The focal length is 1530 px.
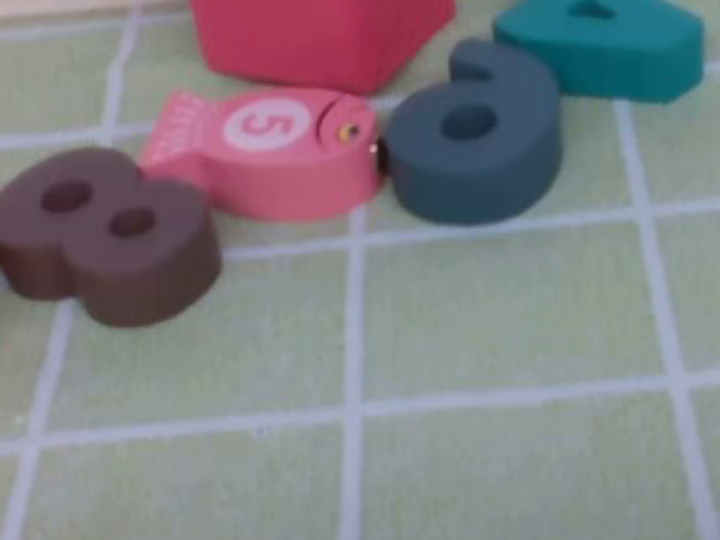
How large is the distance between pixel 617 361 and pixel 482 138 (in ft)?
0.16

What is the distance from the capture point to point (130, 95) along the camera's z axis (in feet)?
1.02

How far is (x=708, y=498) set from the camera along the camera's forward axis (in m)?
0.22

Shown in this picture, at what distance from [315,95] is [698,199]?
0.238 feet

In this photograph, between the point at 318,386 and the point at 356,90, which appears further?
the point at 356,90

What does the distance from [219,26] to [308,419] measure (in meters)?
0.10

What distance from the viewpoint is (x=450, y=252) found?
10.39 inches

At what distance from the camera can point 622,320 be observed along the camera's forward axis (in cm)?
24.6

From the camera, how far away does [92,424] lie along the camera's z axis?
0.800ft

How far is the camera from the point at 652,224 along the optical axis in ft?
0.86

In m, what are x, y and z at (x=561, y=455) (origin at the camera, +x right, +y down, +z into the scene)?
(0.030, 0.028, 0.227)

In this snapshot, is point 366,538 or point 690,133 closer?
point 366,538

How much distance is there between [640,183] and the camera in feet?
0.89

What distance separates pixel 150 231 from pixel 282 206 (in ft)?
0.09

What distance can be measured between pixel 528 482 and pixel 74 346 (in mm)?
82

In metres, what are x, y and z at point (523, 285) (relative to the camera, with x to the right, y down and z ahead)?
(0.027, 0.003, 0.255)

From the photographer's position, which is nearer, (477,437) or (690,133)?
(477,437)

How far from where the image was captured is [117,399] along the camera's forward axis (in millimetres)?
248

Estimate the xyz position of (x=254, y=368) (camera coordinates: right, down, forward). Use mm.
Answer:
(-17, 16, 249)

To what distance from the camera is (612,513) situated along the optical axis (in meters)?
0.22

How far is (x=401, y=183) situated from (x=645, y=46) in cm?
5.3
